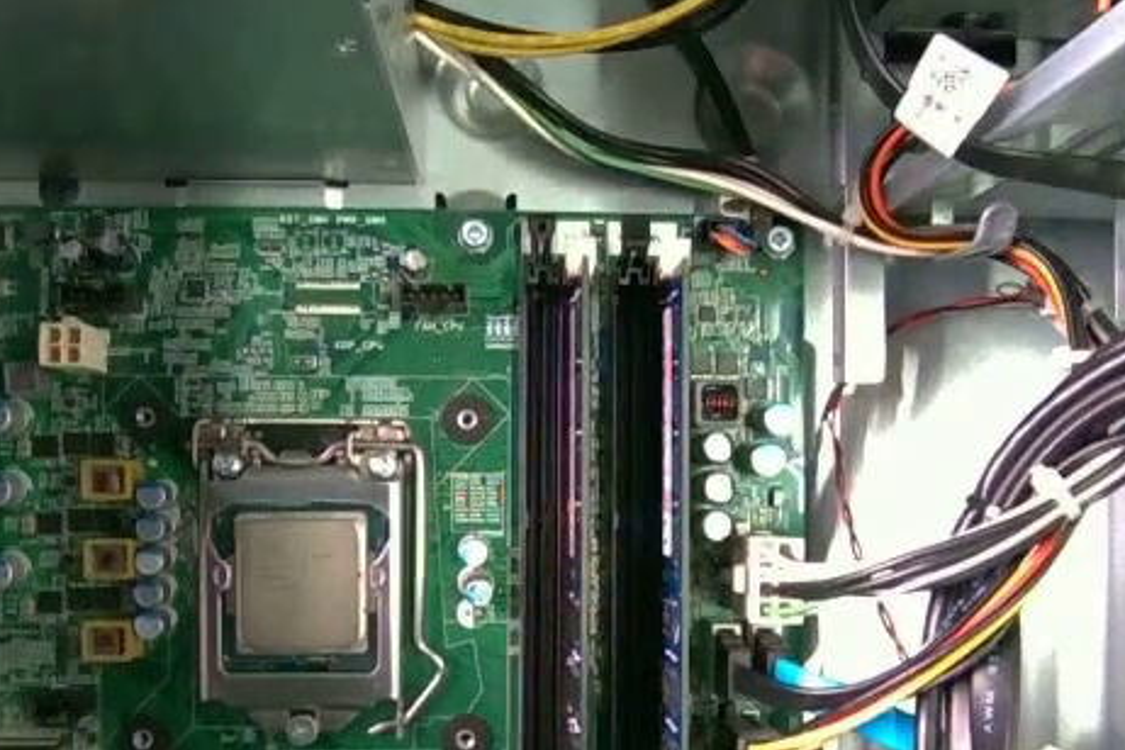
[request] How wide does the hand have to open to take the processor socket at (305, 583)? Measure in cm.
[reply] Around 3 cm, I'd say.
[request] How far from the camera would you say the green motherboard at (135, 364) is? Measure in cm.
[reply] Roughly 22 cm.
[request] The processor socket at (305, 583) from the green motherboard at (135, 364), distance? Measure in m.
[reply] Roughly 0.07 m.
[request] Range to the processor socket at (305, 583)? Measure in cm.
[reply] Approximately 22 cm.
